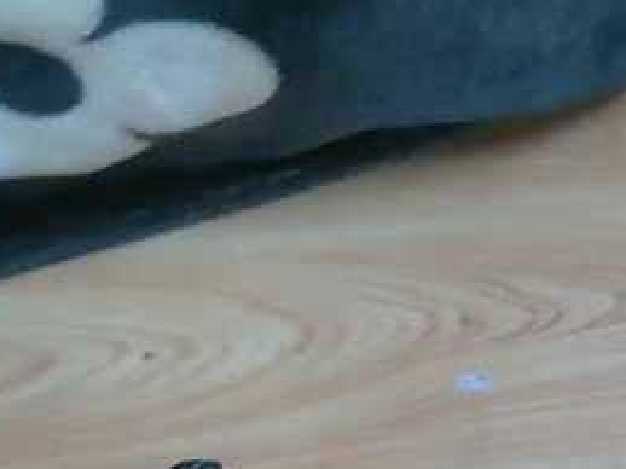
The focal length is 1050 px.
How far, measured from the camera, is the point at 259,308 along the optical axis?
0.30 m

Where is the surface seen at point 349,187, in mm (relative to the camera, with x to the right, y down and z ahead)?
(13, -14, 332)

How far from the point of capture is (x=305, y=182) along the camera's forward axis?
1.085ft

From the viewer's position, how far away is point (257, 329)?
0.29 metres

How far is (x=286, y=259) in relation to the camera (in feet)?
1.02

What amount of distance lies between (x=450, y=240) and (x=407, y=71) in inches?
2.23

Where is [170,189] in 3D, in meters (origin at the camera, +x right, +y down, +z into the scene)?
(-0.040, -0.012, 0.324)

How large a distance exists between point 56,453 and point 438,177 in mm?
141

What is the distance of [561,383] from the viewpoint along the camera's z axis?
27.0cm

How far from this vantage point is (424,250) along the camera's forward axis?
310mm

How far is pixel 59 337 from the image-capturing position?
0.976ft

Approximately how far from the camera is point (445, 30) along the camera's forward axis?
27.1cm

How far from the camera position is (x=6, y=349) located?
29.6cm

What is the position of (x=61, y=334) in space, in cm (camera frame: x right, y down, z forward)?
(-6.6, 2.8, 29.8)
